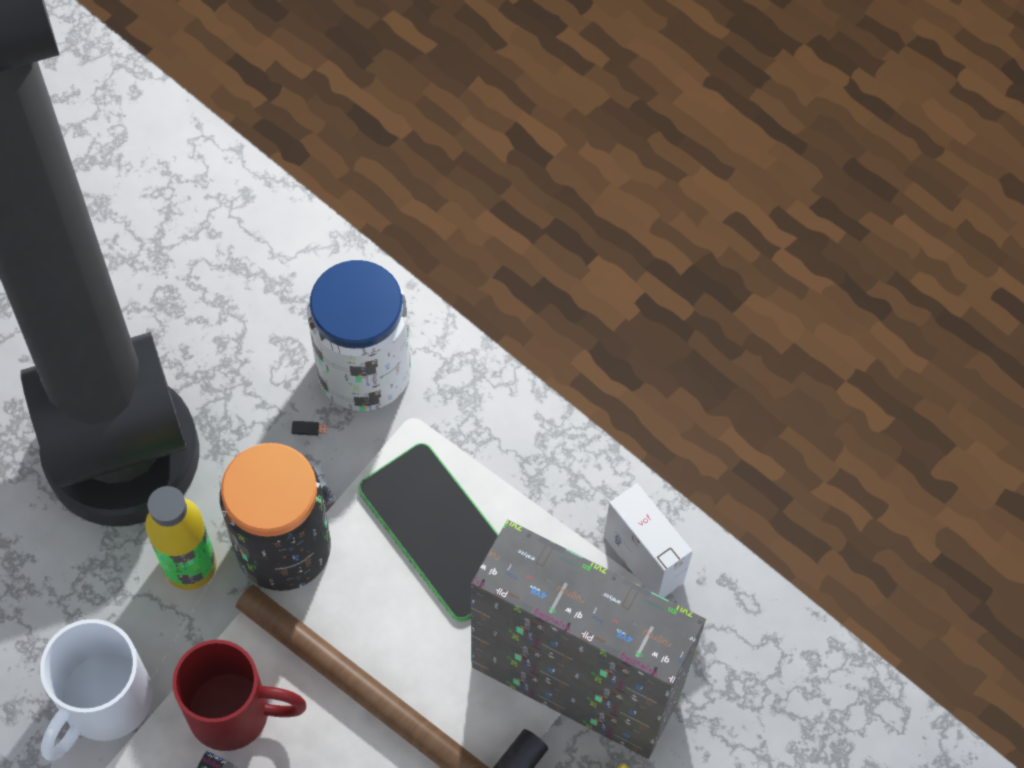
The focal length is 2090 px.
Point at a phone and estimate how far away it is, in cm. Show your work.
Pixel: (431, 523)
Endpoints: (406, 556), (475, 504)
Span in the image = √((475 - 406)² + (556 - 504)²) = 86 px
Physical span ≈ 7.6 cm
Depth = focal length · physical span / span in the image = 2090 · 7.6 / 86 = 184.7 cm
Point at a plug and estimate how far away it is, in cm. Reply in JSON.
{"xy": [307, 428], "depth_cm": 186.1}
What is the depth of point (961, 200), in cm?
289.7
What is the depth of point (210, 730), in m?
1.684
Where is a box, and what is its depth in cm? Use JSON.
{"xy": [647, 542], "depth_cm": 173.8}
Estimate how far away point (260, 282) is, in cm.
192.6
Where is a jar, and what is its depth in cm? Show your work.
Pixel: (275, 516)
Endpoints: (226, 526), (324, 507)
Span in the image = √((324 - 226)² + (526 - 507)²) = 100 px
Physical span ≈ 8.0 cm
Depth = focal length · physical span / span in the image = 2090 · 8.0 / 100 = 167.2 cm
